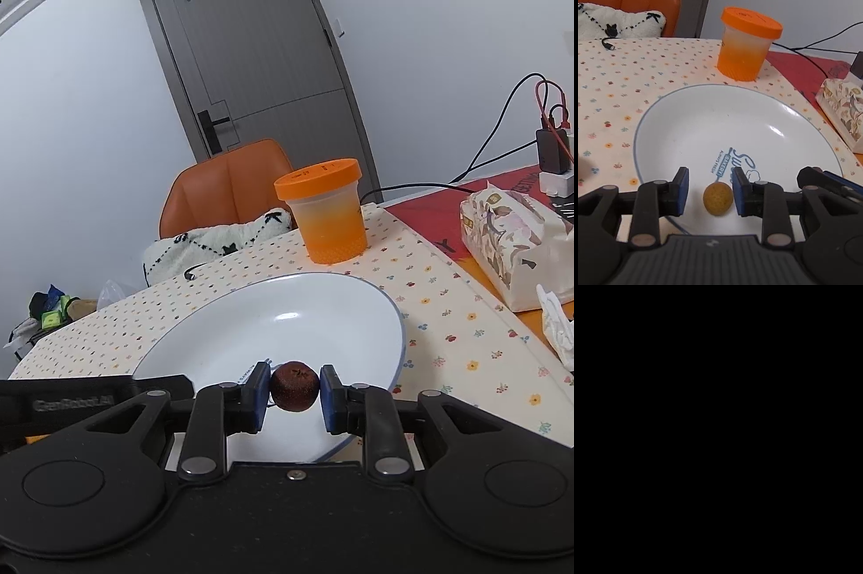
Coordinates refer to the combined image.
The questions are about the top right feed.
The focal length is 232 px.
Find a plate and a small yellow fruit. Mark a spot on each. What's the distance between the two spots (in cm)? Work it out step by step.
Plate: at (701, 109), depth ≈ 25.9 cm
Small yellow fruit: at (717, 198), depth ≈ 17.1 cm
Gap across the image ≈ 7.3 cm
Depth gap = 25.9 - 17.1 = 8.8 cm
Total distance = √(gap across the image² + depth gap²) = √(7.3² + 8.8²) = 11.4 cm
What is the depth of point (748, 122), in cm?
27.3
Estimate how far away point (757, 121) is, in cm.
27.4
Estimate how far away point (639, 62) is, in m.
0.352
